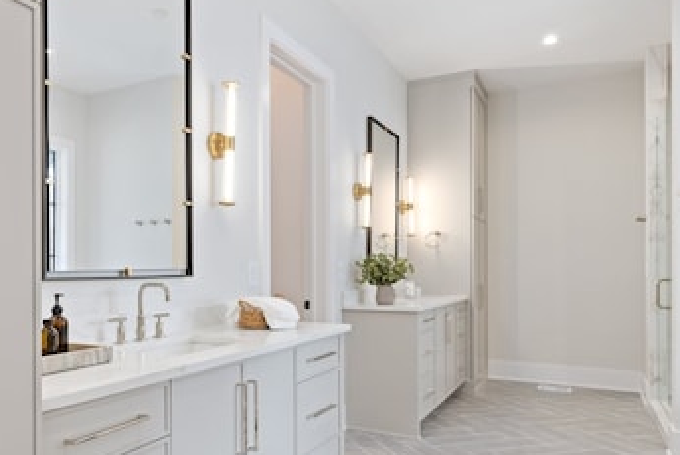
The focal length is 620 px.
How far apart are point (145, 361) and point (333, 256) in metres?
2.47

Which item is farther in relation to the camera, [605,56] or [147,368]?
[605,56]

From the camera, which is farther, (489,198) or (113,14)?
(489,198)

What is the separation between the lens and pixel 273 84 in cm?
473

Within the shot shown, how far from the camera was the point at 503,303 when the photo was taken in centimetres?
664

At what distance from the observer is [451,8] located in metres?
4.53

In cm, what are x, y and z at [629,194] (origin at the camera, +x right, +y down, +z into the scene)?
(270, -29, 627)

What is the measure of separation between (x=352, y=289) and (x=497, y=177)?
284 cm

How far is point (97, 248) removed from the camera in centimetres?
205

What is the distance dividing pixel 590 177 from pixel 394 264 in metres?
2.84

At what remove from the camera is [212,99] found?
277 centimetres

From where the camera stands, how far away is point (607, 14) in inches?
189

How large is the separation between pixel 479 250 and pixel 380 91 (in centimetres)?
195

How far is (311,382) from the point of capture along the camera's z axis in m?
2.51

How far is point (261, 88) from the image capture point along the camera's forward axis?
126 inches

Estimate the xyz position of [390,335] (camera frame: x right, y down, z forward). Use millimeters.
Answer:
(331, 746, 4276)

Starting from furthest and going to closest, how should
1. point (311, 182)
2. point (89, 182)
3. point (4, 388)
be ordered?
point (311, 182), point (89, 182), point (4, 388)

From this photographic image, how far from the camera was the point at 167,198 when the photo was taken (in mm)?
2422

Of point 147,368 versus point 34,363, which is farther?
point 147,368

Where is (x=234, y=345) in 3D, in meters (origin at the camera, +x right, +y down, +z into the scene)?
(-0.39, 0.43, 2.22)

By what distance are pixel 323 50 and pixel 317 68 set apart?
22 centimetres

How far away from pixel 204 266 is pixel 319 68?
5.84 ft

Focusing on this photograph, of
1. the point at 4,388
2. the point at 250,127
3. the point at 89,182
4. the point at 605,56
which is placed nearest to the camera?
the point at 4,388
